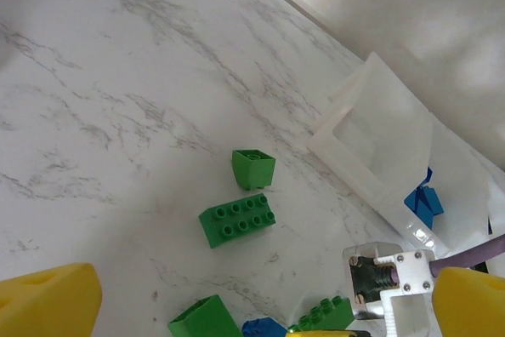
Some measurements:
Someone who gets it right says the small green block near 205,329 is on which side of the gripper in the camera view, right or left?
[A] left [B] right
-> A
To place a cup beside the small green block near 205,329 on the side away from the longer green lego near 333,314, should it go left or right of the small green block near 205,329 in the image?
[A] right [B] left
-> B
Which way, right or left in the camera view, would the longer green lego near 333,314 need to slide to close the horizontal gap with the small green cube near 253,165?
[A] left [B] right
-> A
Reading the photo as a north-up map, which of the small green block near 205,329 or the small green cube near 253,165 would you reach first when walking in from its southern edge?
[A] the small green cube [B] the small green block
-> B
